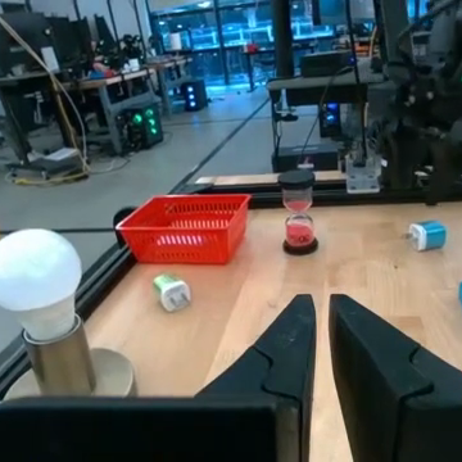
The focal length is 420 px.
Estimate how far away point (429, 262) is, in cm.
48.4
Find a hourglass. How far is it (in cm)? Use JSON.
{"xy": [297, 180], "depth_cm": 50.1}
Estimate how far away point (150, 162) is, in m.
4.043
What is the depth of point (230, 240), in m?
0.524
